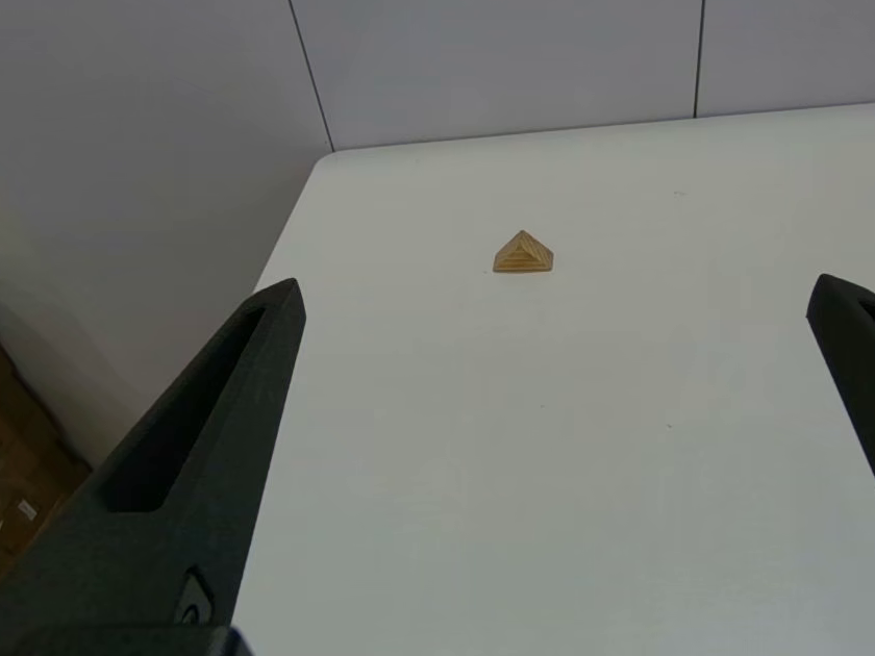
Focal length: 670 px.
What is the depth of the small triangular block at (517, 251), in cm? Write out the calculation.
True size ~ 4.3 cm
Endpoints: (498, 251), (551, 251)
Size in the image = 551 - 498 = 53 px
Depth = focal length * true size / size in the image = 670 * 4.3 / 53 = 54.4 cm
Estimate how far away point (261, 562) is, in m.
0.360
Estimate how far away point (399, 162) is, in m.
0.702
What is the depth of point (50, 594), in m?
0.064
